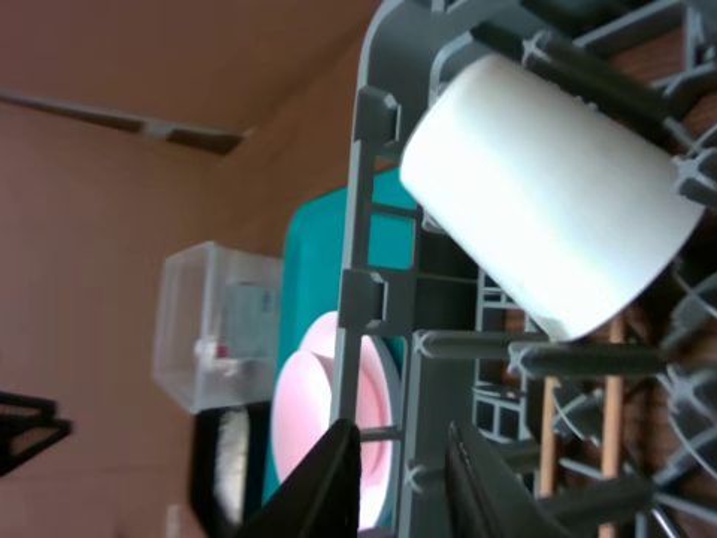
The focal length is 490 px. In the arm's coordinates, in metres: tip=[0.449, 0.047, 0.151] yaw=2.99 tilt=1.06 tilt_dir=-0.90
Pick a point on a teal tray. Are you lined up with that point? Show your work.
Teal tray: at (317, 229)
Spot straight below the gripper: (697, 411)
Error right in the image: about -0.376 m
Error up in the image: about 0.162 m
Image right, in the arm's axes = (cos(yaw), sin(yaw)) = (cos(2.99), sin(2.99)) = (-0.989, 0.151)
Image up, in the arm's axes = (-sin(yaw), cos(yaw)) = (-0.151, -0.989)
Move = error right * image right + error up * image up = -0.376 * (-0.989, 0.151) + 0.162 * (-0.151, -0.989) = (0.347, -0.217) m
Target = tip + move = (0.449, 0.047) + (0.347, -0.217) = (0.796, -0.170) m
Distance to move = sqrt(0.347^2 + (-0.217)^2) = 0.409 m
Lined up (within 0.02 m)? 0.409 >= 0.02, so no
